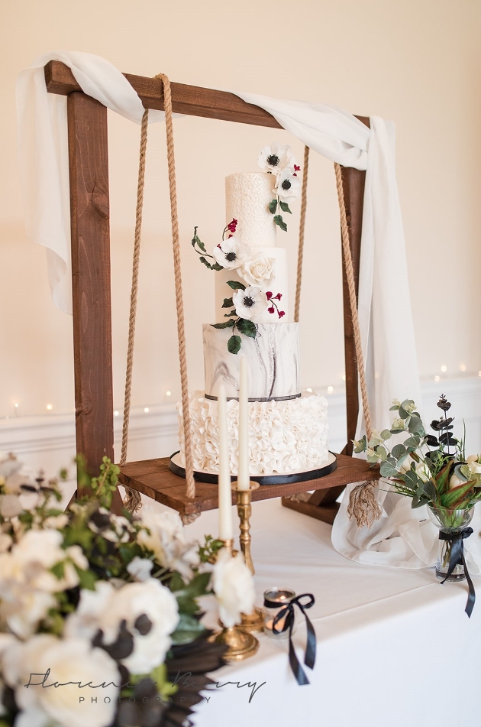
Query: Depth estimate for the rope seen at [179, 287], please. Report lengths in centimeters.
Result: 194.0 cm
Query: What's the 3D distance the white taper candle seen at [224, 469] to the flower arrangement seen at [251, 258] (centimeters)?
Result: 59.3 cm
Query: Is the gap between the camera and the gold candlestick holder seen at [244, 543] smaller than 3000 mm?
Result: yes
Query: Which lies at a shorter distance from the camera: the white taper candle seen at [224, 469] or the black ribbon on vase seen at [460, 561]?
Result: the white taper candle
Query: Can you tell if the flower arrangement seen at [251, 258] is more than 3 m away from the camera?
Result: no
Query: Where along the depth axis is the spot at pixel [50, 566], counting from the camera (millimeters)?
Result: 1343 mm
